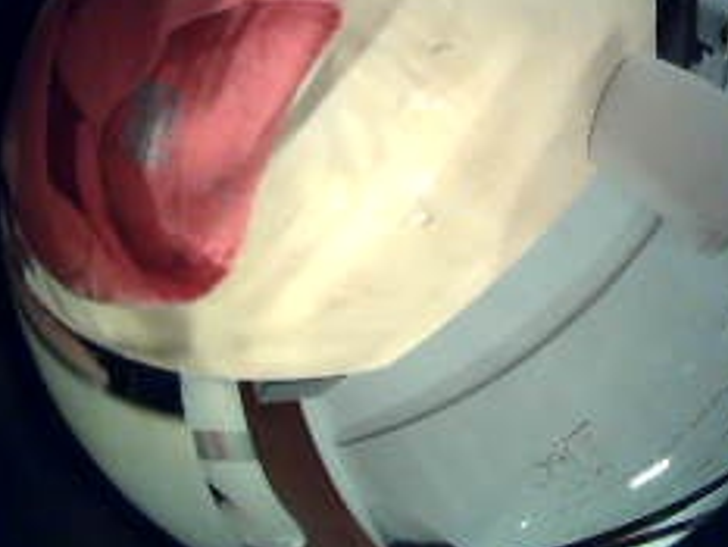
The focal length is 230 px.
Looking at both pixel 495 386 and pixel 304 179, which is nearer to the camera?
pixel 304 179

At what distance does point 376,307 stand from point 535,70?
0.268m

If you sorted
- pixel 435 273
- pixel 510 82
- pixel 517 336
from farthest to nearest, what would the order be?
pixel 517 336
pixel 435 273
pixel 510 82

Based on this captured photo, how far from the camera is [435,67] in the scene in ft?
0.264

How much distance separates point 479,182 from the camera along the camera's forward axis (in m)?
0.160

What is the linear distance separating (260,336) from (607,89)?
0.448 m

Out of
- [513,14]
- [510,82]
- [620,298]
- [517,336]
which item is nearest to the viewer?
[513,14]

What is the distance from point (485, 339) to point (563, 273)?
0.355 m

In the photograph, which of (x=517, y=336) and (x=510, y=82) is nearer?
(x=510, y=82)

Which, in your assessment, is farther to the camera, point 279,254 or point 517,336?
point 517,336

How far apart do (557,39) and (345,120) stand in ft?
0.526

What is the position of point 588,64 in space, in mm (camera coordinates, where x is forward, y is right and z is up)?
(79, 185, 161)

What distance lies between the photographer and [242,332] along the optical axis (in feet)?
0.760

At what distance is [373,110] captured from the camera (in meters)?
0.096

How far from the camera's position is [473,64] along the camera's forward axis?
0.080 m

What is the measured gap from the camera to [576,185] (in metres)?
0.230

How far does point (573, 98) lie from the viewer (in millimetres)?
108

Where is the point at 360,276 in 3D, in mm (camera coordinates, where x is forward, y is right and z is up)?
(210, -3, -3)

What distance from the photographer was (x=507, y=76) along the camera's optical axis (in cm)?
8.8

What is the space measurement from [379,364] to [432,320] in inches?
6.83

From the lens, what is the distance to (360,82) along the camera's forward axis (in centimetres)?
8.3

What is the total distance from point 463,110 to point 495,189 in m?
0.092

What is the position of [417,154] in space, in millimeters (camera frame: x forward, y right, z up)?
(124, 30, 69)
